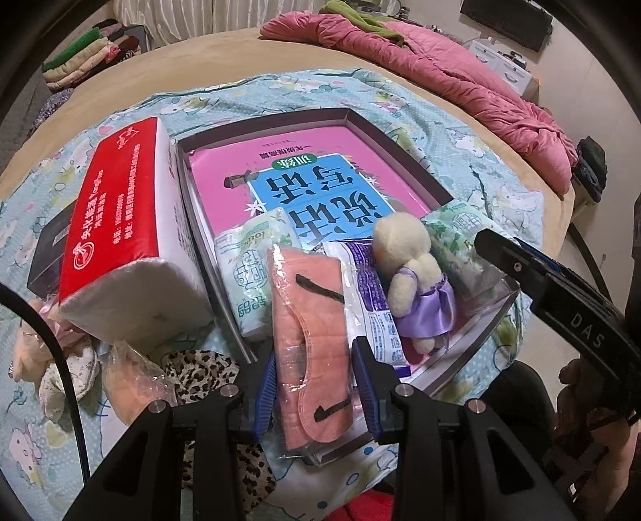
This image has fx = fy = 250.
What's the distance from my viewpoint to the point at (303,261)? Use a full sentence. The distance between the lens and the point at (303,261) is 11.9 centimeters.
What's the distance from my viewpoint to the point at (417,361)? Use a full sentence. The distance between the lens and the point at (417,361) is 16.0 centimeters.
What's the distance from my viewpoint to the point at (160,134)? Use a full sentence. The distance between the lens and the point at (160,134) is 14.2 centimeters.
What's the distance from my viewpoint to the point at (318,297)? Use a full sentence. The distance between the lens and the point at (318,297) is 11.6 centimeters.
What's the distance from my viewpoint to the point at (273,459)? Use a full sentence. The distance between the lens and the point at (273,459) is 12.3 centimeters.
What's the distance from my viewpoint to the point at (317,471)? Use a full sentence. The distance between the lens and the point at (317,471) is 12.1 centimeters.
